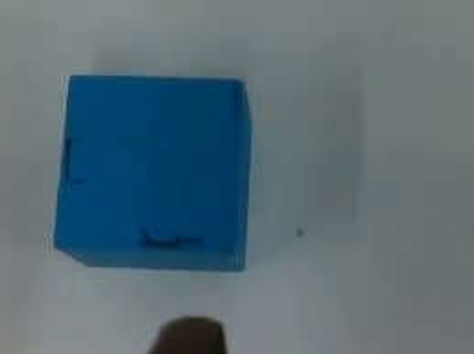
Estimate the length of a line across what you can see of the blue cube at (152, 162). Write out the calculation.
Real span ~ 5.6 cm
Opposite edges: (149, 268), (156, 78)
Apparent span = sqrt((156 - 149)**2 + (268 - 78)**2) = 190 px
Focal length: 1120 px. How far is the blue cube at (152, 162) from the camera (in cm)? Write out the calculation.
Distance = focal length * real span / apparent span = 1120 * 5.6 / 190 = 33.0 cm
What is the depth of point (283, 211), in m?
0.352
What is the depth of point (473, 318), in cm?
34.1
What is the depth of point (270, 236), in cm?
35.0
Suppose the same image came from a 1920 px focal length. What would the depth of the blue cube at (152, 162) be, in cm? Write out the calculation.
Distance = focal length * real span / apparent span = 1920 * 5.6 / 190 = 56.6 cm
